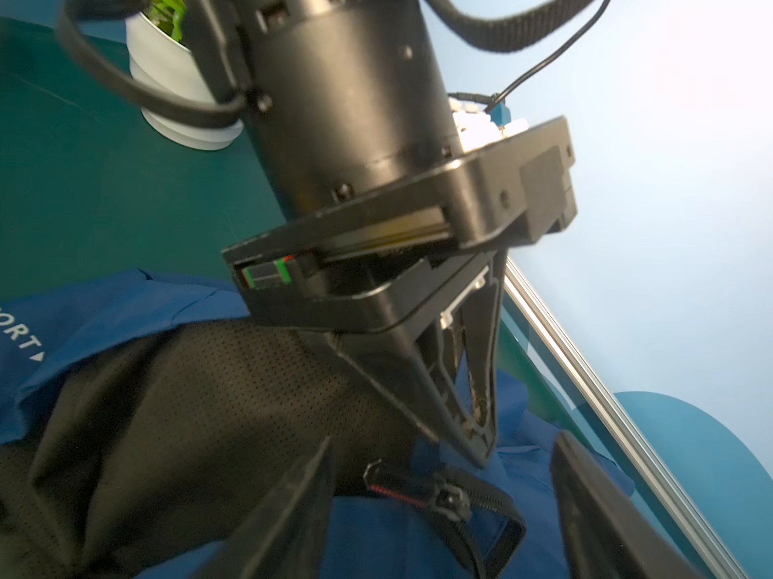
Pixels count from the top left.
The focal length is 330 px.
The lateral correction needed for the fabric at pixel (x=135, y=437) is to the left.
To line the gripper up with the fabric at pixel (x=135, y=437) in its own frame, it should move 145 mm to the left and 53 mm down.
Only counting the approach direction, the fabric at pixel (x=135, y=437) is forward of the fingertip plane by 48 mm.
